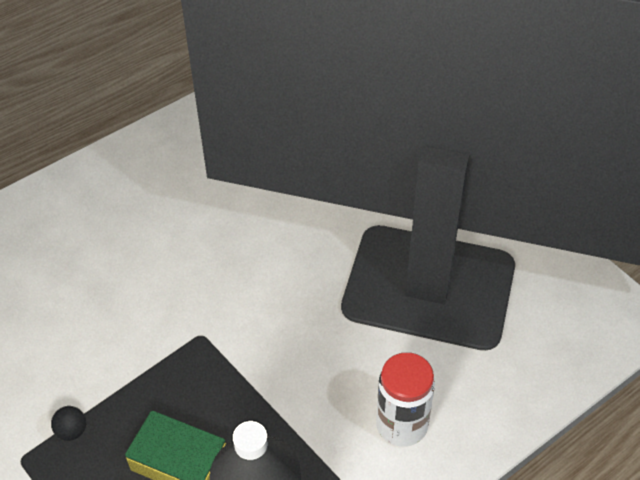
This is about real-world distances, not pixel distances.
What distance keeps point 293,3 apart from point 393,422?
49.9cm

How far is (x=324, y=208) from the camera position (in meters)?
1.484

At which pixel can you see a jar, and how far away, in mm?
(404, 399), 1151 mm

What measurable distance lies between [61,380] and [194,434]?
21.5 centimetres

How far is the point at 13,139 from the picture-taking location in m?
2.444

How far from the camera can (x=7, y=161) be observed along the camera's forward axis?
2.399m

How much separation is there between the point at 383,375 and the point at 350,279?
0.251 meters

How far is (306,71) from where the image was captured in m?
1.136

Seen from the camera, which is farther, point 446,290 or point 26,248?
point 26,248

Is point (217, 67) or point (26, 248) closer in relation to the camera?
point (217, 67)

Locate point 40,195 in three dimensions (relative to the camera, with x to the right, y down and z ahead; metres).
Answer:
(-0.419, -0.067, 1.505)

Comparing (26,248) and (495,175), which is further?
(26,248)

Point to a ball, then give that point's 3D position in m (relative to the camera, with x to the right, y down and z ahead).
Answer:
(68, 423), at (-0.306, 0.223, 1.221)

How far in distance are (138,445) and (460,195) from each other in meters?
0.485

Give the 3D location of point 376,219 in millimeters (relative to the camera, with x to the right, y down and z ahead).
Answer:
(83, -30, 1470)

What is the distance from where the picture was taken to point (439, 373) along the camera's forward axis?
1.307 m

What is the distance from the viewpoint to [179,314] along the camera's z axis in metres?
1.369

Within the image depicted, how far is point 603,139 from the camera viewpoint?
1.095 m

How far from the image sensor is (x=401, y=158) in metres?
1.204
